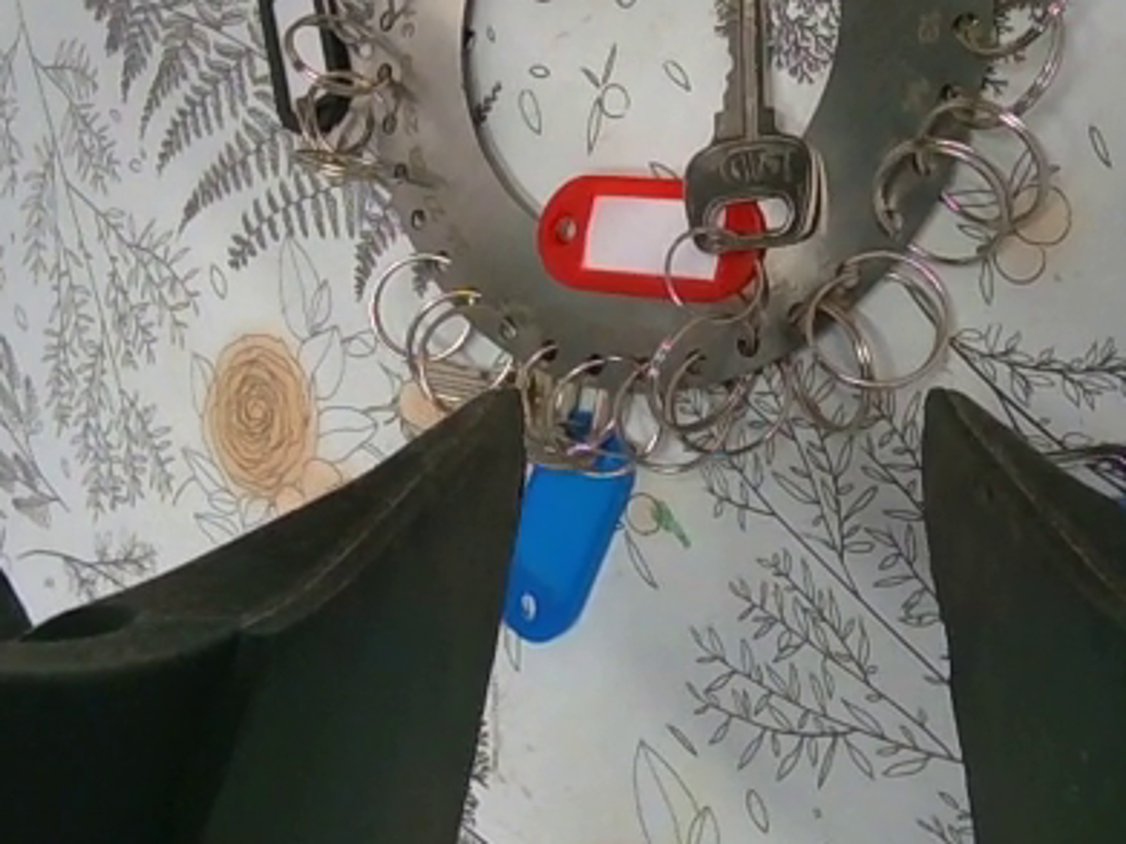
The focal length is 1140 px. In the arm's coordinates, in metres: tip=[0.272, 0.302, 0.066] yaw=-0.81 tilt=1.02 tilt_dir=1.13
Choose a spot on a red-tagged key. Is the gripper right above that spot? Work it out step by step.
Red-tagged key: pixel (609, 229)
Going straight down, the gripper lands at: (873, 393)
Error right in the picture ≈ -0.052 m
Error up in the picture ≈ 0.030 m
Picture right, in the arm's axes = (cos(yaw), sin(yaw)) = (cos(-0.81), sin(-0.81)) = (0.689, -0.724)
Picture up, in the arm's axes = (-sin(yaw), cos(yaw)) = (0.724, 0.689)
Move = error right * picture right + error up * picture up = -0.052 * (0.689, -0.724) + 0.030 * (0.724, 0.689) = (-0.014, 0.058) m
Goal = tip + move = (0.272, 0.302) + (-0.014, 0.058) = (0.258, 0.360) m
Length of the move = sqrt((-0.014)^2 + 0.058^2) = 0.060 m
Lined up (within 0.02 m)? 0.060 >= 0.02, so no
